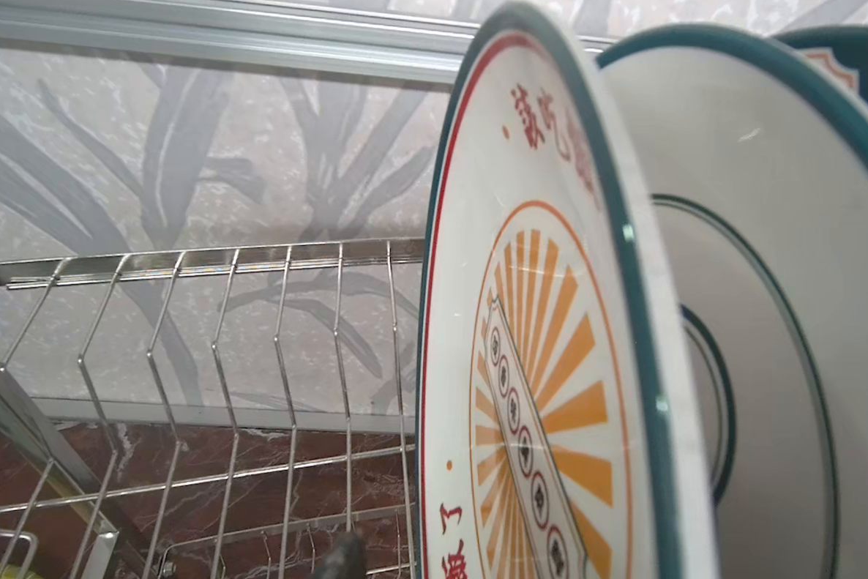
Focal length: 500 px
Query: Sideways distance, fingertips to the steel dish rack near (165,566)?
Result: left by 23 centimeters
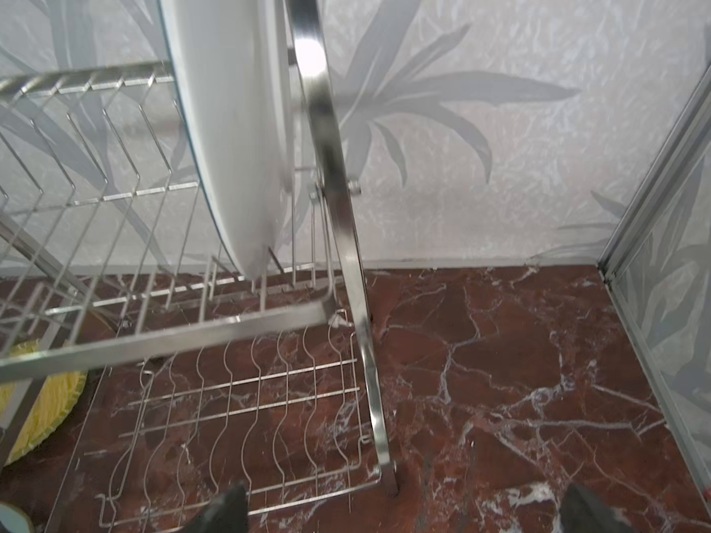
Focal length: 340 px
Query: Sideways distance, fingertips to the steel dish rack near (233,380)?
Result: left by 23 centimeters
